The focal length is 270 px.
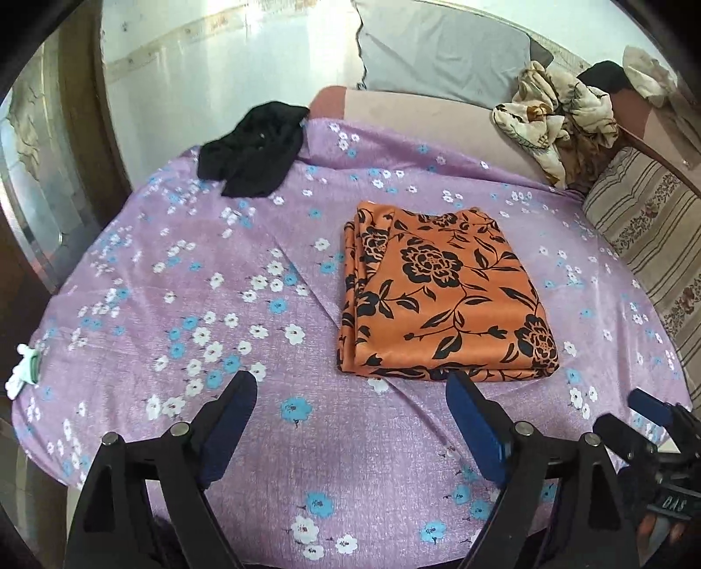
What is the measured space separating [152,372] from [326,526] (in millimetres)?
233

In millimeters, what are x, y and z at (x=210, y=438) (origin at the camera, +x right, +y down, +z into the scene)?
(-43, 42, 67)

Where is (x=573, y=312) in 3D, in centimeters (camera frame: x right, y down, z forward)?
(34.5, 1.8, 30.8)

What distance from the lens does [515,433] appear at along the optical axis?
0.065 m

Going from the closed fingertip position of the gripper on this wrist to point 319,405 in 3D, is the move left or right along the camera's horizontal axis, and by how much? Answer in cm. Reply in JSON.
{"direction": "left", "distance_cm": 2.7}

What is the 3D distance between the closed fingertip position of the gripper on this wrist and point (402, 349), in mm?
98

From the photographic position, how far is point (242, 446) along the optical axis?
0.193m

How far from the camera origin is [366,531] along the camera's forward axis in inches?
5.94

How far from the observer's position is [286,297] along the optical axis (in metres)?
0.316

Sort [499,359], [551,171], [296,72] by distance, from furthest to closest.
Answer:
[296,72] → [551,171] → [499,359]

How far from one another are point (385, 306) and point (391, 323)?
0.065 feet

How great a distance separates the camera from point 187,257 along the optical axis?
36.8cm

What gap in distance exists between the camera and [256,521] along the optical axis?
15.0cm

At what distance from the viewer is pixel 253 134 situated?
1.958 ft

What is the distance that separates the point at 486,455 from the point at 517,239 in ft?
1.573

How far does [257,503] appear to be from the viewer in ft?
0.530

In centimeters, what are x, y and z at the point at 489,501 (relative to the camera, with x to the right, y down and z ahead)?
(11.9, 17.1, 15.7)

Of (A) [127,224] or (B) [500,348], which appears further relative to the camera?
(A) [127,224]

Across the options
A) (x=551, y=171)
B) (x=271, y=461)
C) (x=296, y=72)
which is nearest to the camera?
(x=271, y=461)

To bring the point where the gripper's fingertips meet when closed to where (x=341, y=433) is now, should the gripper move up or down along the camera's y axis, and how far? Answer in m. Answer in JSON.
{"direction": "down", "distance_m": 0.078}

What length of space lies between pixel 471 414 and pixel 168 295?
0.375 meters

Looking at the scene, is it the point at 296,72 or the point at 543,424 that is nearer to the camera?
the point at 543,424

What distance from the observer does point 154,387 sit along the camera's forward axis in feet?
0.714

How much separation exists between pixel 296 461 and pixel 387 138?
2.099ft

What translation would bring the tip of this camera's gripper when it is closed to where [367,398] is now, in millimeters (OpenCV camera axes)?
(17, 54, 102)

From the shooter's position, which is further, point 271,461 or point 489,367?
point 489,367

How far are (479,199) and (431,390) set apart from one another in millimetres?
473
